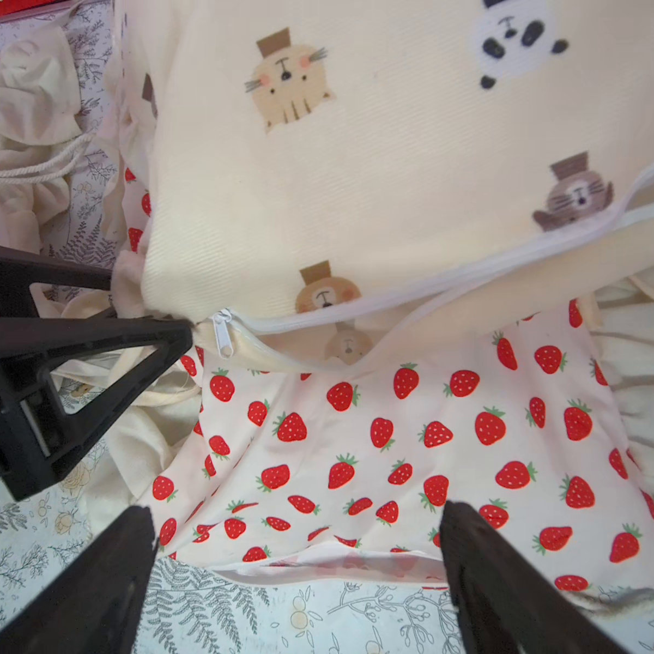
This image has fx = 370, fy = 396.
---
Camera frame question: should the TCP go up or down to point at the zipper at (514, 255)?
Up
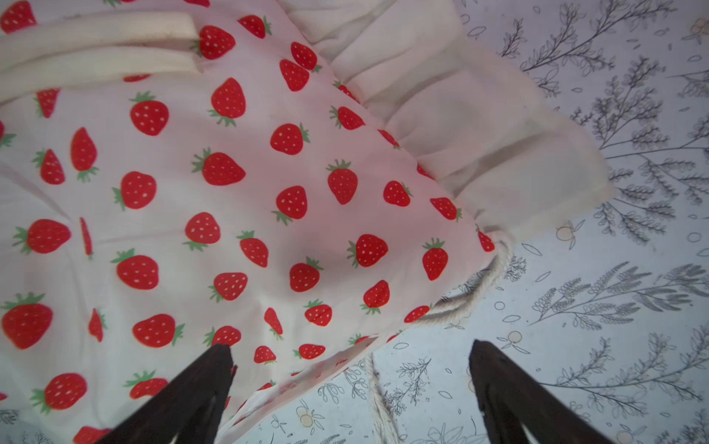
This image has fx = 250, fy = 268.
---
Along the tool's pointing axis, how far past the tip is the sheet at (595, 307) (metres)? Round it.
Roughly 0.06 m
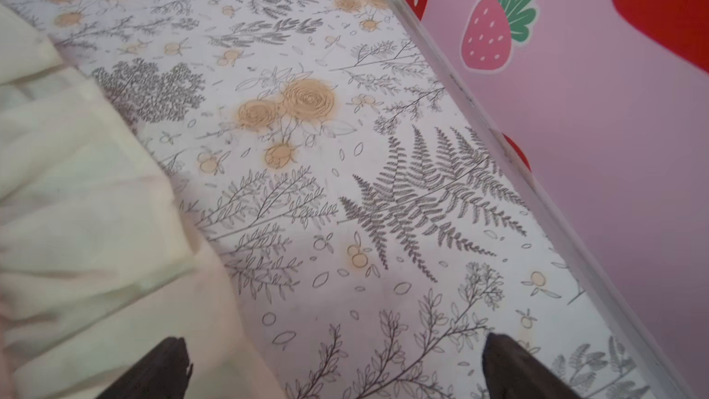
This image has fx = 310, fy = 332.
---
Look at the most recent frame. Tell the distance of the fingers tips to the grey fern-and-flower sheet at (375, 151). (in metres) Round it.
Roughly 0.15 m
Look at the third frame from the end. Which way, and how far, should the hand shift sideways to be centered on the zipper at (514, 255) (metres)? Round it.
0.08 m to the right
